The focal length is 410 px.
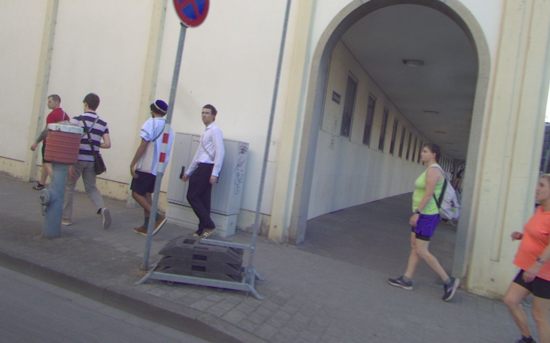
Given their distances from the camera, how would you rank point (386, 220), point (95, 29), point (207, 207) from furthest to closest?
point (386, 220) → point (95, 29) → point (207, 207)

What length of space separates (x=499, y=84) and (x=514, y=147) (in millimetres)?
767

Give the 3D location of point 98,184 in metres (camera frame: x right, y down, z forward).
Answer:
(-2.47, 0.17, 5.68)

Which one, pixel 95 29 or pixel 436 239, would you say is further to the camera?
pixel 95 29

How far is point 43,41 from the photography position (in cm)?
816

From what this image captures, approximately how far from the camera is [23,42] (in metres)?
8.60

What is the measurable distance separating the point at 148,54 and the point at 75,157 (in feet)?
9.25

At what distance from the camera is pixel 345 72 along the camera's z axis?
369 inches

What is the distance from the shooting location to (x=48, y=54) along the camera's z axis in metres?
8.20

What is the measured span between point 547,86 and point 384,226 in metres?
4.82

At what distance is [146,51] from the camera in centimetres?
727

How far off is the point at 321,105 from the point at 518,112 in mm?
2636

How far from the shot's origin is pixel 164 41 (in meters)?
7.10

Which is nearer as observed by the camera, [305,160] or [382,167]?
[305,160]

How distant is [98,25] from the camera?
775 cm

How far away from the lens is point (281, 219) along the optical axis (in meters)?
6.11

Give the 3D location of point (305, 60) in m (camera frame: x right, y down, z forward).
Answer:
(0.45, -1.59, 5.97)

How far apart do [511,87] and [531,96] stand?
24cm

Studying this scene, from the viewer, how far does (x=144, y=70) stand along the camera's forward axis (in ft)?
23.9

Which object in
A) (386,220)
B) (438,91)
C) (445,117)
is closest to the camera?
(386,220)

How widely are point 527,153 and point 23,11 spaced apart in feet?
32.0

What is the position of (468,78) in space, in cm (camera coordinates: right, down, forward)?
(494, -230, 1031)

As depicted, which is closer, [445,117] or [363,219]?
[363,219]
